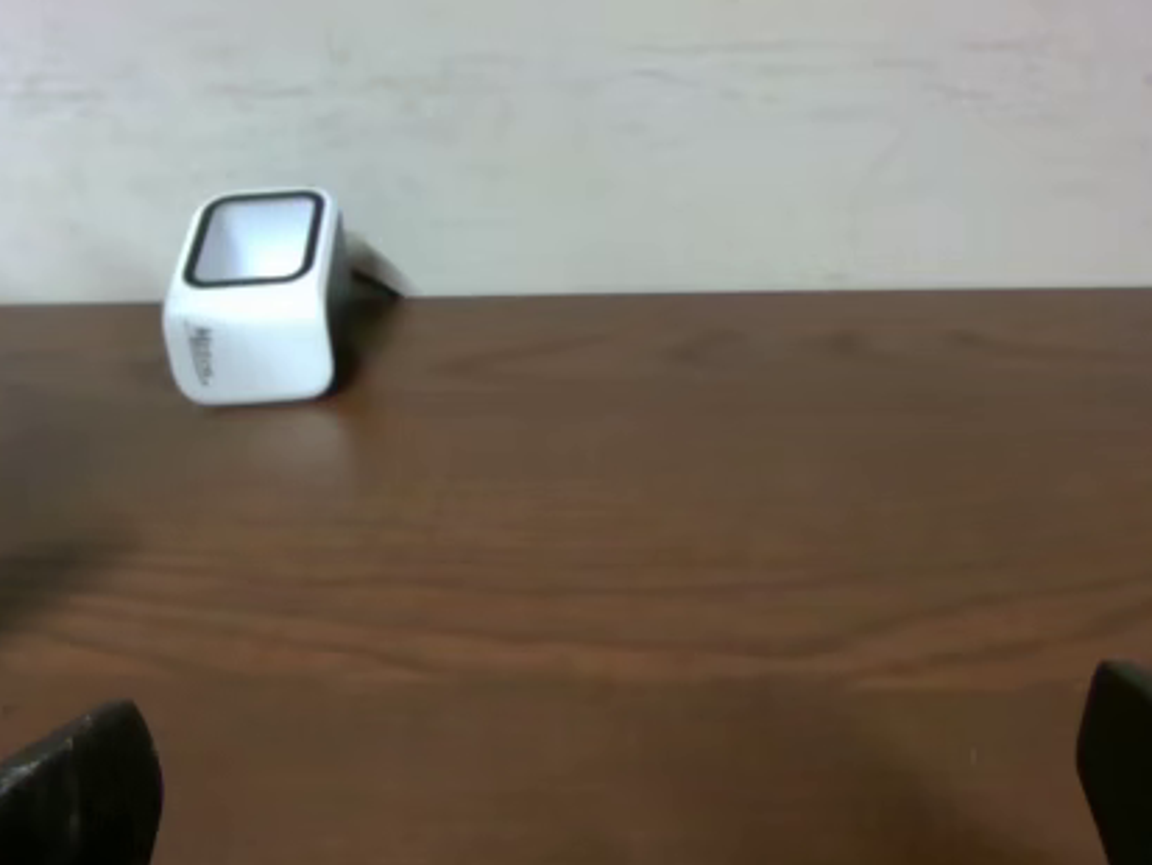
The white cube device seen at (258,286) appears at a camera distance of 0.472 metres.
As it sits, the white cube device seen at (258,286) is 0.085 metres tall.
